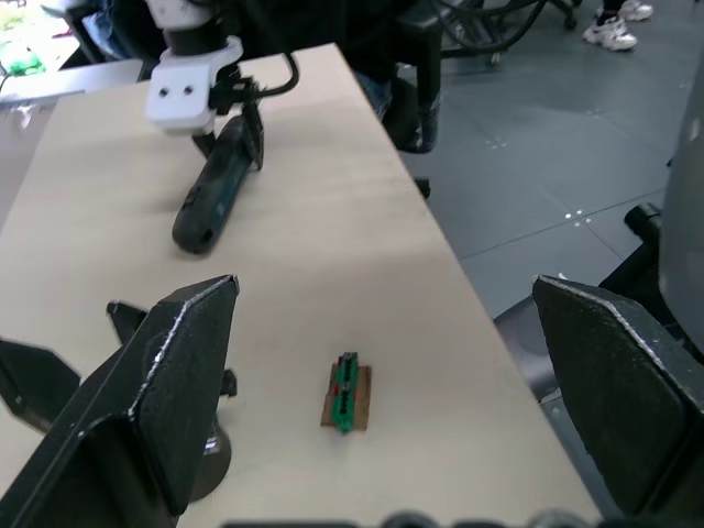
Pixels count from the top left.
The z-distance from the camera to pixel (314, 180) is 16.0 inches.
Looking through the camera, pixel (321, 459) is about 9.5 inches away.
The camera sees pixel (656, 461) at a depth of 2.5 inches.
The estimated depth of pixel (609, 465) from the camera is 2.9 inches.
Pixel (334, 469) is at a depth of 9.3 inches.
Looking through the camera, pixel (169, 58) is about 13.7 inches away.
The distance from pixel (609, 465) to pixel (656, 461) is 0.4 inches.
